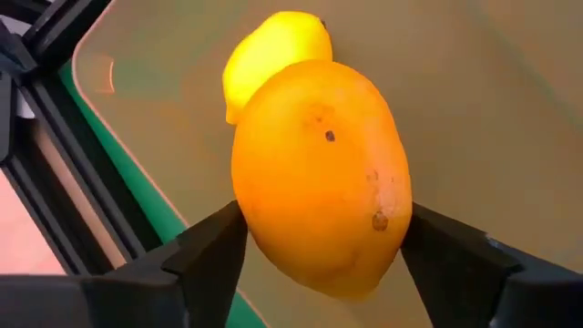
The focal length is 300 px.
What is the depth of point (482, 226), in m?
0.173
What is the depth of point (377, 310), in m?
0.194
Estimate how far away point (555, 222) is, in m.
0.165
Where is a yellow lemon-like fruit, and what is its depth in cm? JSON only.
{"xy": [288, 40], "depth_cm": 13.8}
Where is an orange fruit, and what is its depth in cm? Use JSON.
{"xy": [321, 169], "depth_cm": 7.9}
